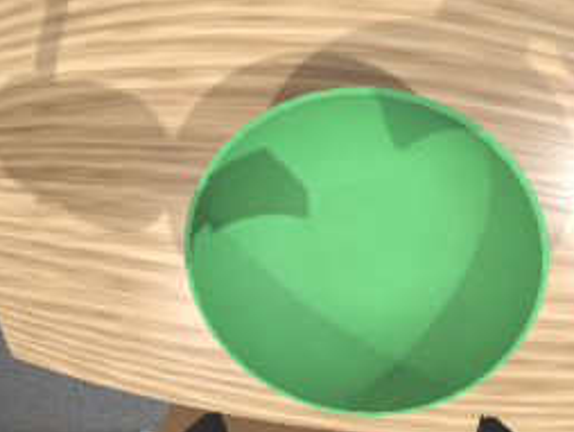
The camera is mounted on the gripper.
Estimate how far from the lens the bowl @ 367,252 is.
22.7 cm
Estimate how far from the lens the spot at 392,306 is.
23.4 cm
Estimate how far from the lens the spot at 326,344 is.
23.9 cm
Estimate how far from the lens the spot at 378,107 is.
17.5 cm
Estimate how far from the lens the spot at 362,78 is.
19.9 cm
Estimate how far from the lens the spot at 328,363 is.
23.5 cm
